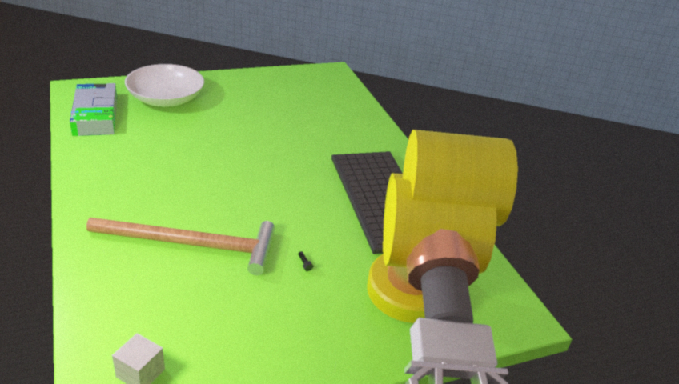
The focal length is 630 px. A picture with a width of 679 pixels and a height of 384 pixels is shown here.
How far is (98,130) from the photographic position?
1302 mm

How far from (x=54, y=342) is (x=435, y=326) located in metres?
0.550

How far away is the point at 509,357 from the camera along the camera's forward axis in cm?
94.5

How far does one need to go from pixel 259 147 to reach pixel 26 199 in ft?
5.445

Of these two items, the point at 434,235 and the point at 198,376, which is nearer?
the point at 434,235

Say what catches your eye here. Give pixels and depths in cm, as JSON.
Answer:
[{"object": "hammer", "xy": [193, 238], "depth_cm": 105.0}, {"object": "block", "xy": [138, 361], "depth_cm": 81.3}, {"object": "box", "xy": [94, 110], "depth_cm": 131.8}, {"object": "bowl", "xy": [164, 84], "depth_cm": 150.0}]

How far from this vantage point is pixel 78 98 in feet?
4.434

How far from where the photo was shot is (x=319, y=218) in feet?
3.801

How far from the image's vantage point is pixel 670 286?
2522 mm

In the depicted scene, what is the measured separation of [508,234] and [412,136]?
2.055 m

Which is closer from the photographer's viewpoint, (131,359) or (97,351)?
(131,359)

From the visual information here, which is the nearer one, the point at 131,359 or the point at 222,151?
the point at 131,359

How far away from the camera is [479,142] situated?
729 mm

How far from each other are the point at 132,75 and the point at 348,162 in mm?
562

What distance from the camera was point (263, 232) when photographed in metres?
1.071

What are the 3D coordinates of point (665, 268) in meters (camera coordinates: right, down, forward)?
(1.355, 0.317, 2.613)

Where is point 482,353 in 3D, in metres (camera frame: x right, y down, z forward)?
(0.148, 0.167, 0.652)

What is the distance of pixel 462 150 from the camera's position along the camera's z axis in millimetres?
716
